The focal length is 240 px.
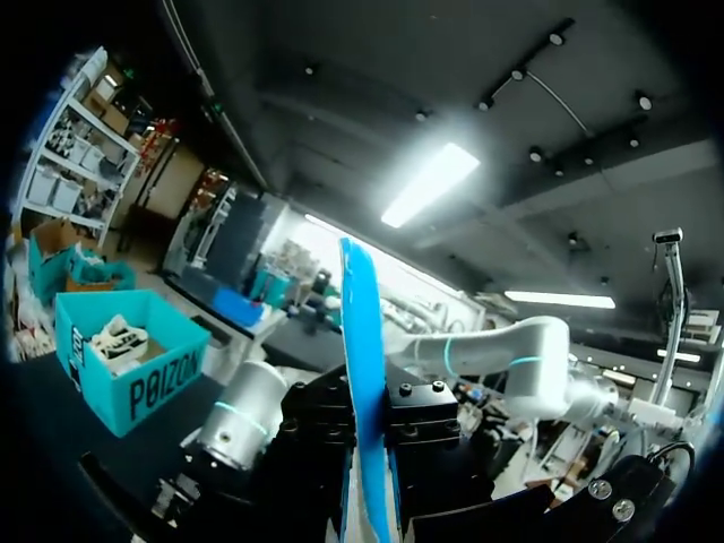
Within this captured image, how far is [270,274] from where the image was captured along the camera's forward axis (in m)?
1.881

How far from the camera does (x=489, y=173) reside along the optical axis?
2.728 meters

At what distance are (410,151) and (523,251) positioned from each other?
9.783ft

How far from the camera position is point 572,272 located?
10.550 ft

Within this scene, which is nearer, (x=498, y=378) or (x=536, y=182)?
(x=498, y=378)

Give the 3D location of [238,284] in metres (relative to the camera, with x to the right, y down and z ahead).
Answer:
(-1.032, 0.033, 1.630)

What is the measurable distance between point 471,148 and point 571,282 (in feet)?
9.959

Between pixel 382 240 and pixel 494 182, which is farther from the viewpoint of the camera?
pixel 382 240

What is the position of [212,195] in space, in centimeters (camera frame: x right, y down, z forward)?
(-277.4, -147.4, 326.0)

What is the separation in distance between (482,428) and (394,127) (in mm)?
3560

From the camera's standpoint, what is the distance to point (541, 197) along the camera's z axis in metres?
2.086

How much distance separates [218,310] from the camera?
124.7 cm

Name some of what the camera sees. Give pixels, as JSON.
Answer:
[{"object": "insole", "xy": [364, 375]}]

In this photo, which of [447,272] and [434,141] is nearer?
[434,141]

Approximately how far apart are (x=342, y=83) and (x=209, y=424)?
3.297 m

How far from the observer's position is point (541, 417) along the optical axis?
289 millimetres

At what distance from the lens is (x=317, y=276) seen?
6495 mm

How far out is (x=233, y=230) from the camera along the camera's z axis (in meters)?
1.611
